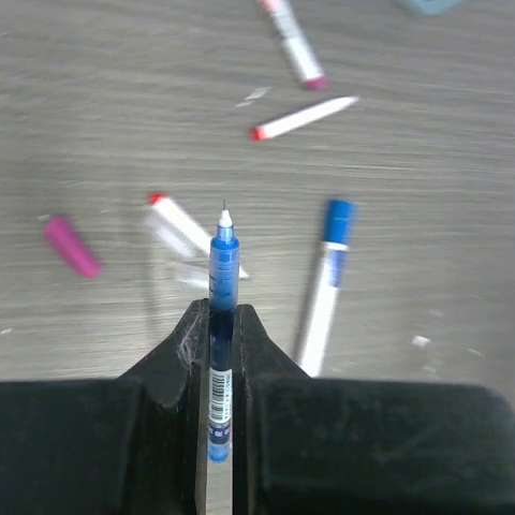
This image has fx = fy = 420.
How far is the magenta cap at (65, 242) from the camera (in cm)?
24.8
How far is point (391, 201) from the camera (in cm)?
33.1
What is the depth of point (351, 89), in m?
0.311
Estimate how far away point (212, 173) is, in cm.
28.5
